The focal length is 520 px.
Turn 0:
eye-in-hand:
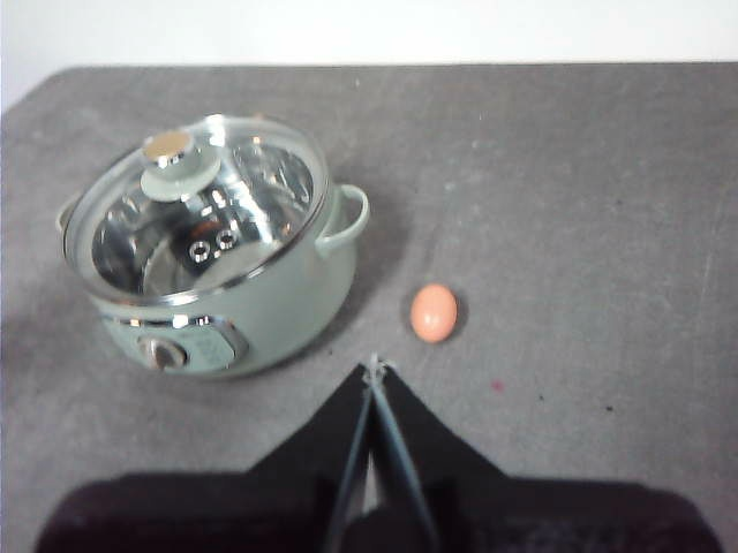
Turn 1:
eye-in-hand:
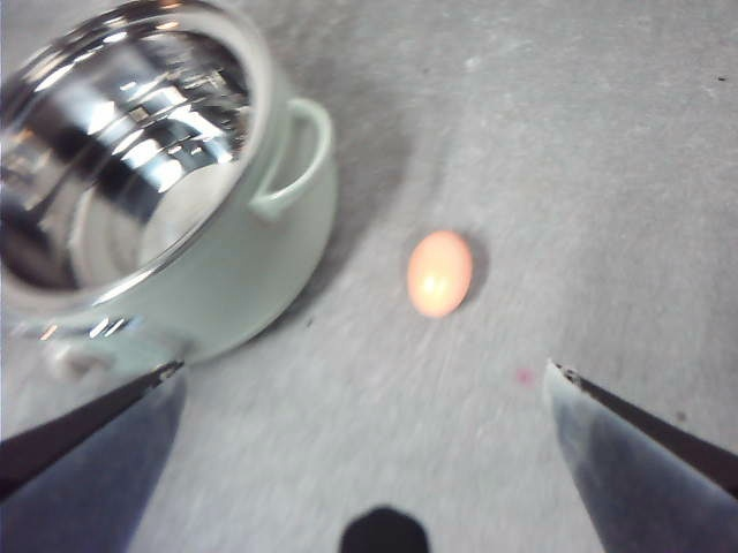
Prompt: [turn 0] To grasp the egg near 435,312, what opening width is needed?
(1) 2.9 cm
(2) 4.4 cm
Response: (2)

